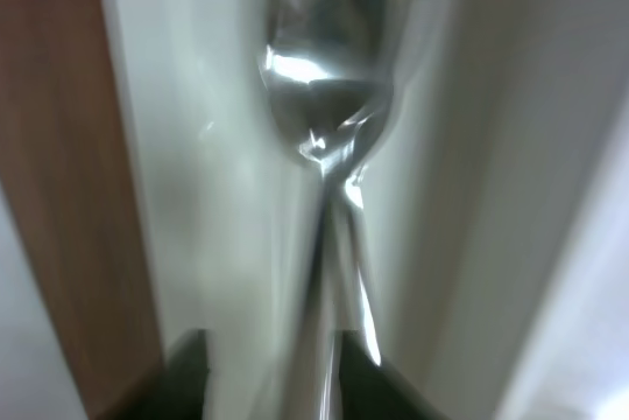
Prompt: What is the separation between the fingertips and the shiny metal spoon near [326, 60]? Tell me briefly.
Response: Looks like 3.4 inches.

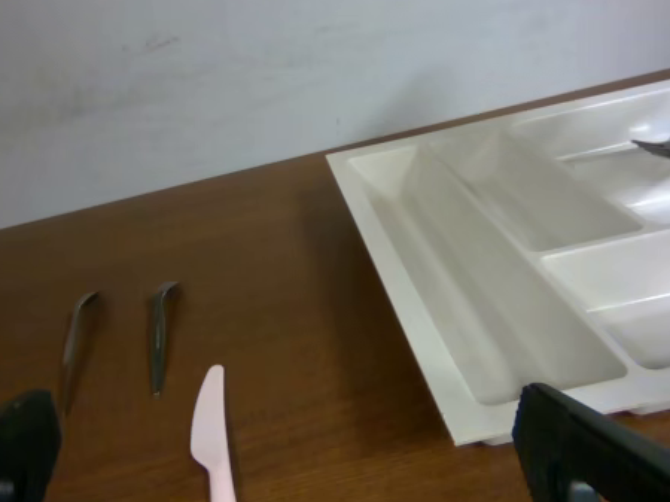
Prompt: What is the separation between the fingertips and the pale plastic knife near [207, 435]? Tell me briefly.
Response: Looks like 8.6 inches.

